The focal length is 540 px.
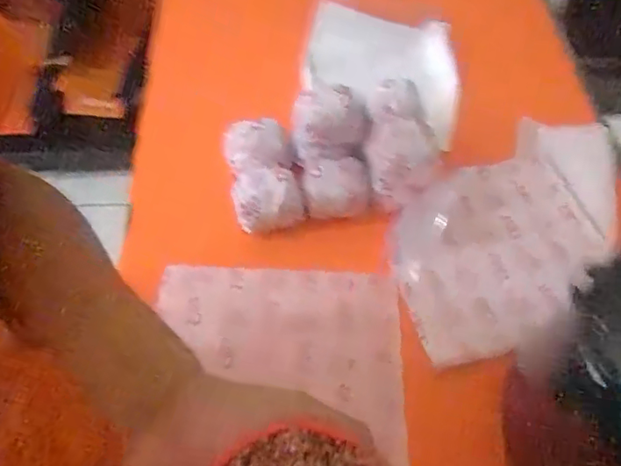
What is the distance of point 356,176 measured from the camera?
0.689 metres

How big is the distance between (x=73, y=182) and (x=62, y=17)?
41.4 cm

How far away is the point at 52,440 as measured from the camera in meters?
0.449

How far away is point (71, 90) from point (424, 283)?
4.324 ft

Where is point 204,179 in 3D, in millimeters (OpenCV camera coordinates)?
(-291, -150, 1514)

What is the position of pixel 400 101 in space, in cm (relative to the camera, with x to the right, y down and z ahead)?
(11.4, -16.7, 67.6)

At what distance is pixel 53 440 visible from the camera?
0.449m

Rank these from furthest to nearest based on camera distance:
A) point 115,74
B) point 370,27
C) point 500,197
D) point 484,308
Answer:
point 115,74, point 370,27, point 500,197, point 484,308

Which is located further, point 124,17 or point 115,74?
point 115,74

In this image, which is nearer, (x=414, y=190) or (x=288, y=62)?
(x=414, y=190)

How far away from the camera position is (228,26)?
119.9 cm

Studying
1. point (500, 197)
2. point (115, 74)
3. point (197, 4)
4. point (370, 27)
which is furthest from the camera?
point (115, 74)

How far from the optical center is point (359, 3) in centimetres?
103.2

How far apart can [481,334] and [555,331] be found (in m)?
0.079

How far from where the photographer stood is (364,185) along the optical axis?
2.263 ft

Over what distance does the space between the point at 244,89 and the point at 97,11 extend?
38.1 cm

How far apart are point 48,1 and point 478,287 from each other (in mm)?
1227

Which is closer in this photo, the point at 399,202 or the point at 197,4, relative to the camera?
the point at 399,202

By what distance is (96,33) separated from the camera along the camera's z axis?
4.339ft

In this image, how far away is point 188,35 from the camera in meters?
1.245

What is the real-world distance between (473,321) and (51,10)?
48.18 inches

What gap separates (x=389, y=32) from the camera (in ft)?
2.940

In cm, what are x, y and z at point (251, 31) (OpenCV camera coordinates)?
(-13.0, -44.7, 118.5)
